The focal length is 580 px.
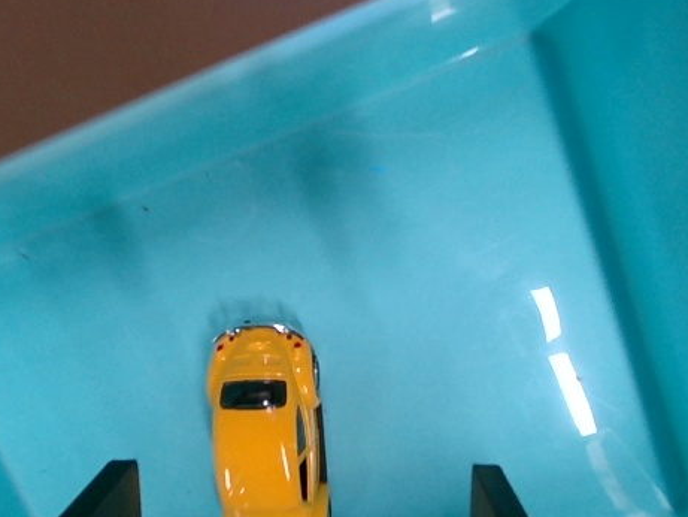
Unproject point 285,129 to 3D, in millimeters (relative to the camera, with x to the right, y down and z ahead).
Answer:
(-23, -52, 233)

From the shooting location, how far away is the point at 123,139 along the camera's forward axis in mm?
188

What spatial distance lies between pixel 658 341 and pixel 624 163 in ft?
0.252

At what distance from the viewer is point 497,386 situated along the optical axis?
0.815 feet

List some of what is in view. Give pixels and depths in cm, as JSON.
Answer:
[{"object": "yellow beetle car", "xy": [267, 462], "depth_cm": 22.6}]

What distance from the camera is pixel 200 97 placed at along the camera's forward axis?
0.578ft

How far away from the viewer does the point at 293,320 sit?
9.82 inches

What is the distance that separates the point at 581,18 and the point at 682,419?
0.165 metres

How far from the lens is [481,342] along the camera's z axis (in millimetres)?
245

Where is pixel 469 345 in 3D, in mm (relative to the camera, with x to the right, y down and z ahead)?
(54, 37, 246)

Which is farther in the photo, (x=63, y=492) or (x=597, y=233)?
(x=63, y=492)

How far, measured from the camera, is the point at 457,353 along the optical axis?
247mm

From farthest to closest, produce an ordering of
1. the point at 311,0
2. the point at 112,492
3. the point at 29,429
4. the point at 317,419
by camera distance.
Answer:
1. the point at 29,429
2. the point at 317,419
3. the point at 311,0
4. the point at 112,492

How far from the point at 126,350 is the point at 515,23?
0.684ft

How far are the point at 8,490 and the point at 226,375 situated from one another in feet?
0.436

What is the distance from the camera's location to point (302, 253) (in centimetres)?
24.4

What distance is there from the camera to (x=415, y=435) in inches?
10.03

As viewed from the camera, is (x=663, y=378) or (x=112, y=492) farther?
(x=663, y=378)
